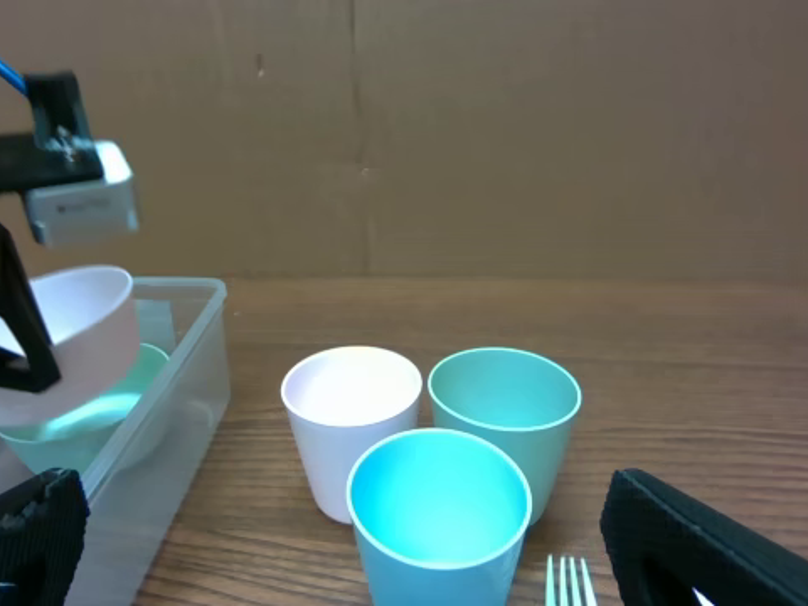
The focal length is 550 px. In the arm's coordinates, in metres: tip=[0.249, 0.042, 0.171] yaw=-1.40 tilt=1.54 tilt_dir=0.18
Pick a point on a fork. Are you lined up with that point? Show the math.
Fork: at (586, 579)
Where the gripper would land if it went straight down: below the picture
Error right in the picture ~ 0.112 m
Error up in the picture ~ 0.116 m
Picture right, in the arm's axes = (cos(yaw), sin(yaw)) = (cos(-1.40), sin(-1.40)) = (0.170, -0.985)
Picture up, in the arm's axes = (-sin(yaw), cos(yaw)) = (0.985, 0.170)
Move = error right * picture right + error up * picture up = 0.112 * (0.170, -0.985) + 0.116 * (0.985, 0.170) = (0.133, -0.091) m
New position = tip + move = (0.249, 0.042) + (0.133, -0.091) = (0.382, -0.049) m
Length of the move = sqrt(0.133**2 + (-0.091)**2) = 0.161 m
Lined up (within 0.02 m)? 0.161 >= 0.02, so no
